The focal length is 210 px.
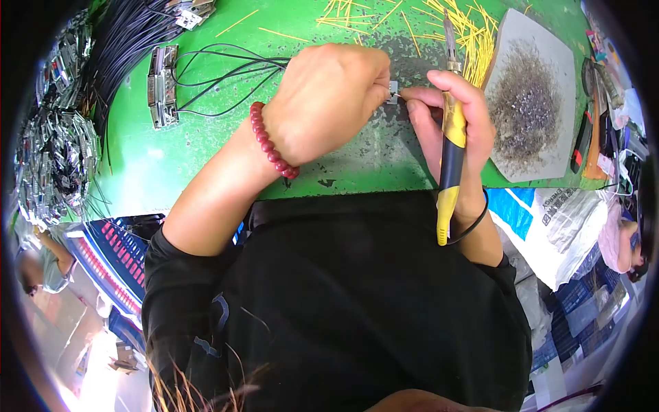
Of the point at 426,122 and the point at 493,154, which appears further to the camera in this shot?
the point at 493,154

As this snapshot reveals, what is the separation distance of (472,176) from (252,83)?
226mm

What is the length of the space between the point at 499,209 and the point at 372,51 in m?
0.759

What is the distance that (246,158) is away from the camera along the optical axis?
130mm

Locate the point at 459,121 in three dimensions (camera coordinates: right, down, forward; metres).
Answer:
(0.095, -0.066, 0.127)

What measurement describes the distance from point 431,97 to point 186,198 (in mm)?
239

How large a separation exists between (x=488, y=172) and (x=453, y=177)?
147mm

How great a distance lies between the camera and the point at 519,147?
0.193 metres

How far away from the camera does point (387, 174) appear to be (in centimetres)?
23.5

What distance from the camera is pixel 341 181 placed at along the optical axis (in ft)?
0.786

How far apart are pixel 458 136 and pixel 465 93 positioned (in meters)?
0.036

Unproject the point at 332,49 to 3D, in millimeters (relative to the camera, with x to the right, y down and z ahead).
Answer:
(-1, -103, 107)

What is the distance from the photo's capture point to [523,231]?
463mm

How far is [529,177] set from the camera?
0.219 metres

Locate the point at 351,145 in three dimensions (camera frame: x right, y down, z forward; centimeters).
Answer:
(2.0, -6.8, 21.5)

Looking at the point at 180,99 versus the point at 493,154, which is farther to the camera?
the point at 493,154

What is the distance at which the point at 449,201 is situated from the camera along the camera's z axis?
15.6 cm

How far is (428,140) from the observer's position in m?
0.163

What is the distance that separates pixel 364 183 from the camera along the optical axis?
0.791ft

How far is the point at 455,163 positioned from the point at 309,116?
115mm
